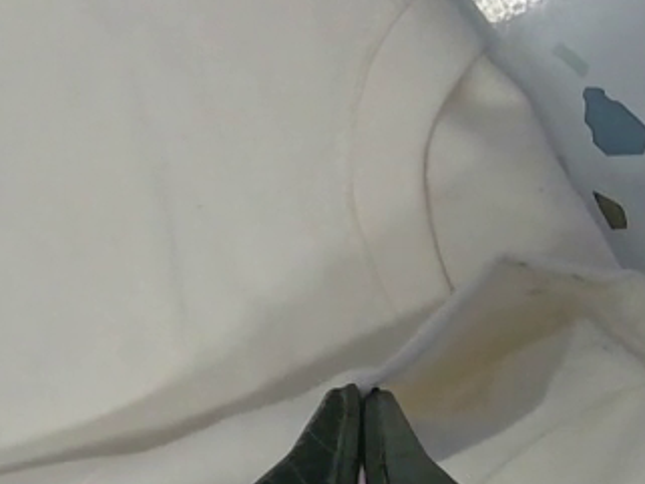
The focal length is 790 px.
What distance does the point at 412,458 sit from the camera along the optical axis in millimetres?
103

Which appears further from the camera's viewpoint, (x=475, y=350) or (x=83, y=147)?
(x=83, y=147)

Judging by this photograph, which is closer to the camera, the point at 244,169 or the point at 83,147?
the point at 244,169

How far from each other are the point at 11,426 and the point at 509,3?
0.821 feet

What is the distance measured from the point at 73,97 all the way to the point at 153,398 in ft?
0.355

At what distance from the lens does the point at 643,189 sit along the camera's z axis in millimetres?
206

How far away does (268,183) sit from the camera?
0.815ft

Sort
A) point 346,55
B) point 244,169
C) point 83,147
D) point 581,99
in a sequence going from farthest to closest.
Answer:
point 83,147, point 244,169, point 346,55, point 581,99

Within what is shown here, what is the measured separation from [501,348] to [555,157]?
5.4cm

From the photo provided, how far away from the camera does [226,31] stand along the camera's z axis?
0.240 meters

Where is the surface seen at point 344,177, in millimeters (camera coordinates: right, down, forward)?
(7, -19, 238)

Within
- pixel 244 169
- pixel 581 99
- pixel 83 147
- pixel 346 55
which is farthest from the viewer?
pixel 83 147

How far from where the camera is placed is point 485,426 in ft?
0.735

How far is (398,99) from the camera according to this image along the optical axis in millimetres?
225

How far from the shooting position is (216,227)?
260 millimetres

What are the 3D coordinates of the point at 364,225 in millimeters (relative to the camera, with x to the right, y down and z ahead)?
(13, -4, 239)

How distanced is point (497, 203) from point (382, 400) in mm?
102

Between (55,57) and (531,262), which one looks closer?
(531,262)

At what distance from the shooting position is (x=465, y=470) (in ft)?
0.763

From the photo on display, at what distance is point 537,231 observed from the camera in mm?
216

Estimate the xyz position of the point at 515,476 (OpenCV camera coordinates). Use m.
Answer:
(0.059, 0.072, 0.233)

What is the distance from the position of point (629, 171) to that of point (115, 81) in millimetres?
159

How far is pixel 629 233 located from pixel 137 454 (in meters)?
0.197
